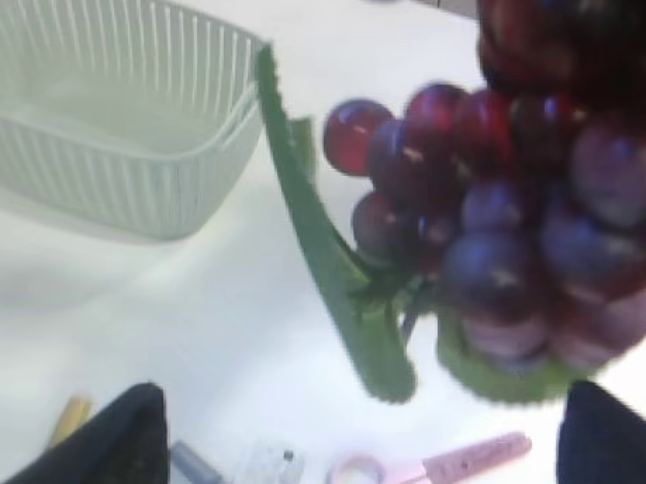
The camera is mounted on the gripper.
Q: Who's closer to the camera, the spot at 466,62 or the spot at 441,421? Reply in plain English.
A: Between the spot at 466,62 and the spot at 441,421, the one more in the foreground is the spot at 441,421.
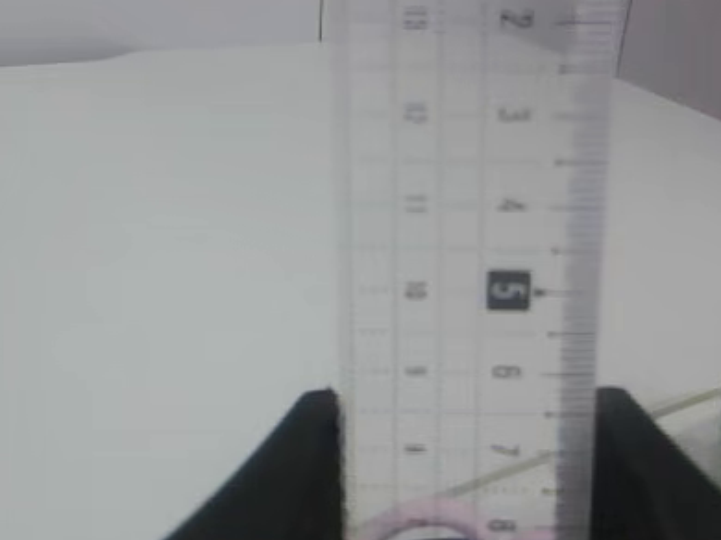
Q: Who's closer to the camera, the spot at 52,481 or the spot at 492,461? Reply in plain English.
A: Between the spot at 52,481 and the spot at 492,461, the one more in the foreground is the spot at 492,461.
